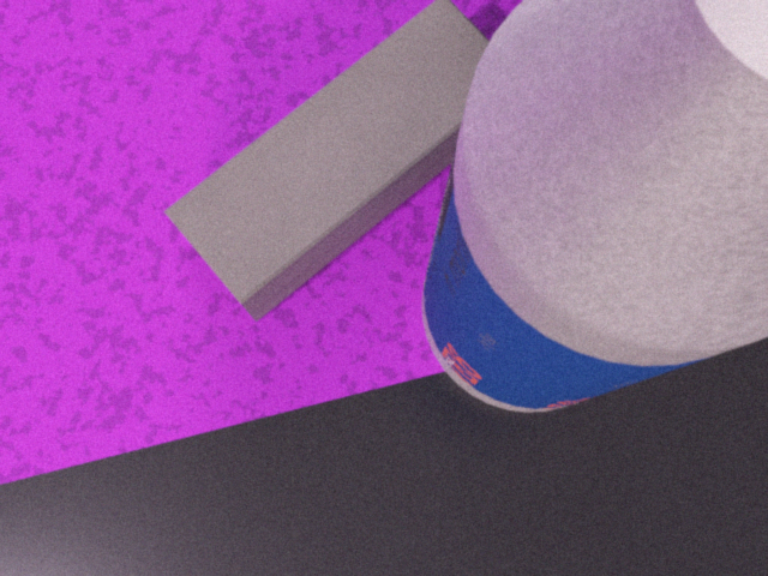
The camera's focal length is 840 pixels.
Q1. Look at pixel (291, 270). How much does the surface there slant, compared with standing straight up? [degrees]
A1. 1

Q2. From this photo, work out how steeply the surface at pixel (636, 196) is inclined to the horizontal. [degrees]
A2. 63

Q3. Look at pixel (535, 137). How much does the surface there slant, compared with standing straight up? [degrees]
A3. 27

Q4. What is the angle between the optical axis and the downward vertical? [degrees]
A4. 12

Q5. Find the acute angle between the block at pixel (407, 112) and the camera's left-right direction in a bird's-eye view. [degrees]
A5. 40

